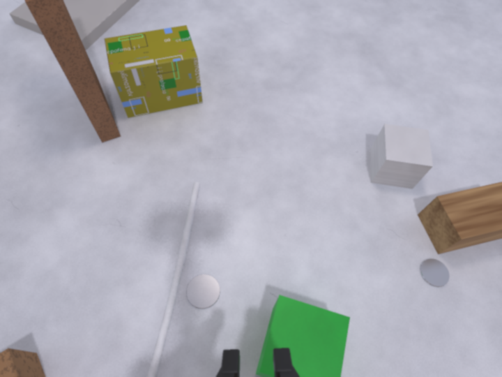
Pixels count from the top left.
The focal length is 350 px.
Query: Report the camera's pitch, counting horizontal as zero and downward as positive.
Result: about 61°
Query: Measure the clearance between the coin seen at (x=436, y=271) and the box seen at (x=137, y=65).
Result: about 24.8 centimeters
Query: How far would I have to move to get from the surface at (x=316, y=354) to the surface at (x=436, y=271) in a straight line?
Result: about 13.4 centimeters
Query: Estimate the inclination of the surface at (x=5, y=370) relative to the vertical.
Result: about 90°
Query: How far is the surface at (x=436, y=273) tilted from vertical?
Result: about 90°
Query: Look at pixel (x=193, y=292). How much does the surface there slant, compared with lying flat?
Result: about 0°
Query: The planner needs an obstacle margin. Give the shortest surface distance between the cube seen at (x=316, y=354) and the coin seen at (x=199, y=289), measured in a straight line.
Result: about 4.1 centimeters
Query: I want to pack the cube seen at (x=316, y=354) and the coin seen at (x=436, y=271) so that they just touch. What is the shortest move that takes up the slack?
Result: about 8.4 centimeters
